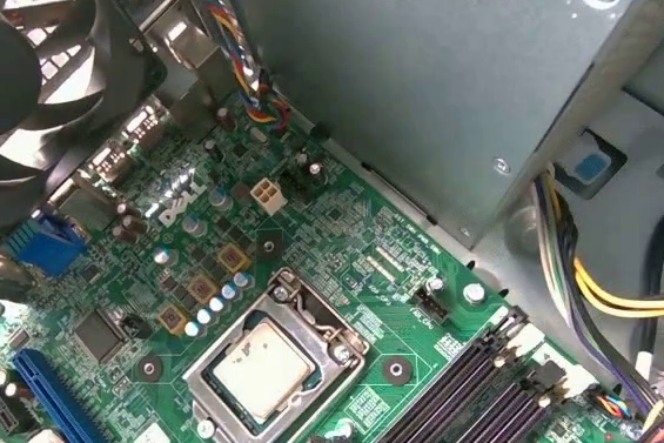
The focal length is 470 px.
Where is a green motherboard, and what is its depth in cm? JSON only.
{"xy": [341, 236], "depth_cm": 20.1}
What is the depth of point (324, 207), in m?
0.205
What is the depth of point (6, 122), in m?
0.139
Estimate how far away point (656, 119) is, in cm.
19.6
